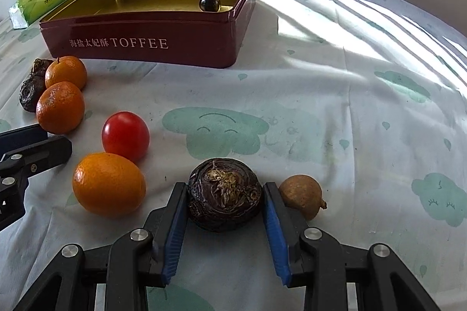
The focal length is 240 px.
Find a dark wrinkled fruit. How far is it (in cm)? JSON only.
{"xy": [225, 197], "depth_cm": 10.3}
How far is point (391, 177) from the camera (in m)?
0.131
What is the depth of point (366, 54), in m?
0.220
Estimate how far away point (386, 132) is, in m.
0.155
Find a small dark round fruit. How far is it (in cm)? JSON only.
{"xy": [210, 2], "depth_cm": 25.3}
